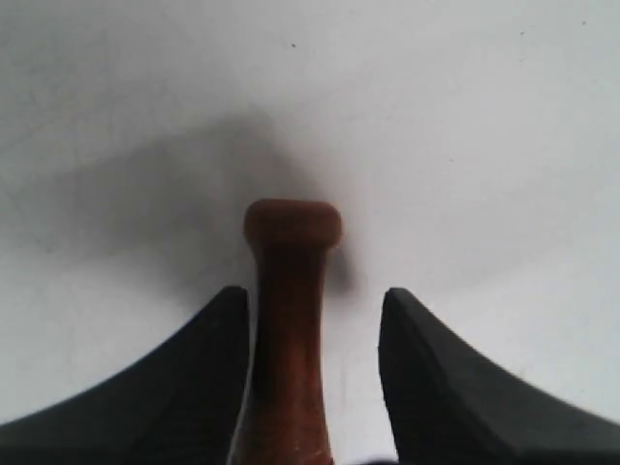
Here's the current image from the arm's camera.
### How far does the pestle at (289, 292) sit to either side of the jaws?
0.006 metres to the left

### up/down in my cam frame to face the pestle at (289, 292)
Up

